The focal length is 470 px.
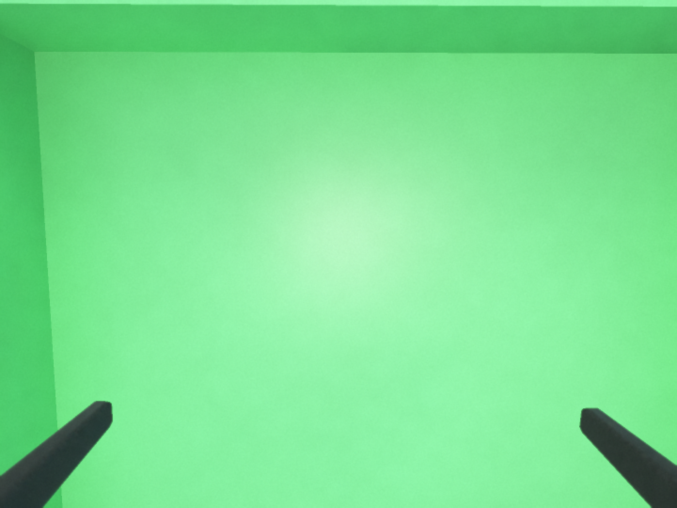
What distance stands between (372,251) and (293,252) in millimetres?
27

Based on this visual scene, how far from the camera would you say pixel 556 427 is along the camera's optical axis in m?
0.171

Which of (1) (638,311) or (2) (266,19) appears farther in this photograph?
(1) (638,311)

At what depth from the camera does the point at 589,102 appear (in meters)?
0.160

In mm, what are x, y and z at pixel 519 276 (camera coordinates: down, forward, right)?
(8, 166, 64)

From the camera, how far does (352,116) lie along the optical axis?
0.524 feet

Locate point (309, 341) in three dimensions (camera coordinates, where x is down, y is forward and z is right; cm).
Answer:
(3.1, 16.7, -1.0)

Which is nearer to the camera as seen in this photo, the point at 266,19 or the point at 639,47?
the point at 266,19

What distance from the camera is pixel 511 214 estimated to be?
0.537 ft

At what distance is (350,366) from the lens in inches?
6.62

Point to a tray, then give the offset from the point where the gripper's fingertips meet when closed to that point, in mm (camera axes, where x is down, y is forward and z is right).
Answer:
[338, 247], offset (-37, 61, -2)

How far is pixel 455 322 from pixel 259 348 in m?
0.070

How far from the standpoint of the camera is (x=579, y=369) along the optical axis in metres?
0.169

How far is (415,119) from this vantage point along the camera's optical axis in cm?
16.0

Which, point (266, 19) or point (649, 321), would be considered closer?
point (266, 19)

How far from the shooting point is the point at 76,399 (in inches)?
6.61

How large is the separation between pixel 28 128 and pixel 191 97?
0.173ft

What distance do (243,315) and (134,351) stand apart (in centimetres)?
4.0
